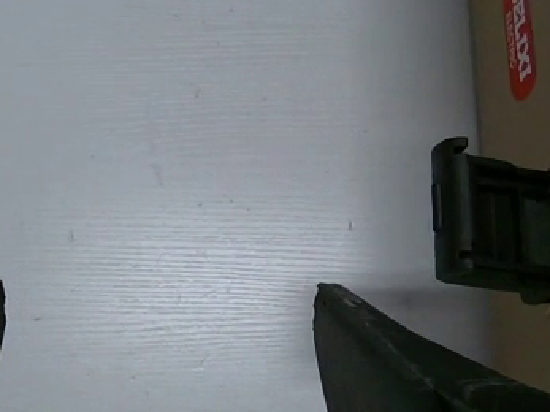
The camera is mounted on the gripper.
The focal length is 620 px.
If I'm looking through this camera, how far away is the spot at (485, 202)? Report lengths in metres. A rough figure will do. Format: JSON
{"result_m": 0.25}
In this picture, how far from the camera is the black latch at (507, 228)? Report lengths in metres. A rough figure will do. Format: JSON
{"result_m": 0.25}
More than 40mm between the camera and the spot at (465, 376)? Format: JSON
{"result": true}
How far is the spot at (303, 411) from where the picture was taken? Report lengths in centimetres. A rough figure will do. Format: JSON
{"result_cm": 34}
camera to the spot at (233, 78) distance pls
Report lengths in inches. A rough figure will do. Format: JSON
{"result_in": 16}
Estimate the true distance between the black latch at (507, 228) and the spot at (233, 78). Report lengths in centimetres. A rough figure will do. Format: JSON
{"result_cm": 21}
